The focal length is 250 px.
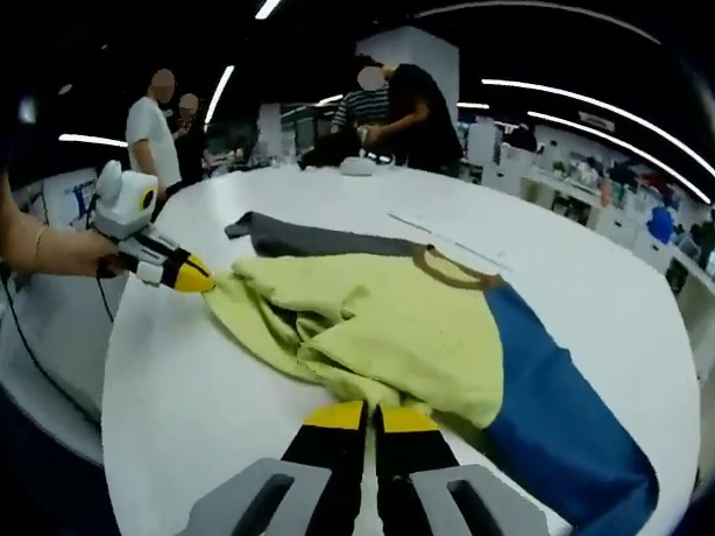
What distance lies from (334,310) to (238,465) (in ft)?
0.493

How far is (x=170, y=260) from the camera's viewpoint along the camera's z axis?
0.227 metres

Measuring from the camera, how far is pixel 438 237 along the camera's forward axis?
401mm

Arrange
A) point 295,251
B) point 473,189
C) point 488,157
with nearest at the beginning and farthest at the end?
point 295,251
point 473,189
point 488,157

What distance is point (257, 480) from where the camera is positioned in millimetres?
44

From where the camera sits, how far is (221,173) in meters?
1.507

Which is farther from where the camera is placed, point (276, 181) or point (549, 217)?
point (276, 181)

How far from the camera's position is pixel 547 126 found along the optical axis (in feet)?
10.549

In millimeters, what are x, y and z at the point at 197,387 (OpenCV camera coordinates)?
(-146, 104, 170)

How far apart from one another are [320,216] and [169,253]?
12.67 inches

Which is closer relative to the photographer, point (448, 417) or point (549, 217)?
point (448, 417)

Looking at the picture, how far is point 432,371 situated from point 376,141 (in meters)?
1.259

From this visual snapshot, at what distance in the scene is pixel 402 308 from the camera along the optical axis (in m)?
0.237

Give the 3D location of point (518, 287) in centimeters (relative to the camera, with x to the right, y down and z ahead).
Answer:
(21.3, 2.2, 27.7)

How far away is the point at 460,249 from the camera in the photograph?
0.362 metres

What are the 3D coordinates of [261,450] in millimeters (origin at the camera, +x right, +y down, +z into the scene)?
(-70, 127, 130)

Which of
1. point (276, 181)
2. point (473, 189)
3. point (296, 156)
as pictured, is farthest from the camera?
point (296, 156)

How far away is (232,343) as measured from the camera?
21.7 centimetres

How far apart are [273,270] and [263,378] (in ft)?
0.420

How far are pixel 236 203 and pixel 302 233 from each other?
41.5 centimetres

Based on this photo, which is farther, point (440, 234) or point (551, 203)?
point (551, 203)

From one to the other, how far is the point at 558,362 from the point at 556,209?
167.49 inches

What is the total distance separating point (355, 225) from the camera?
44.6 cm
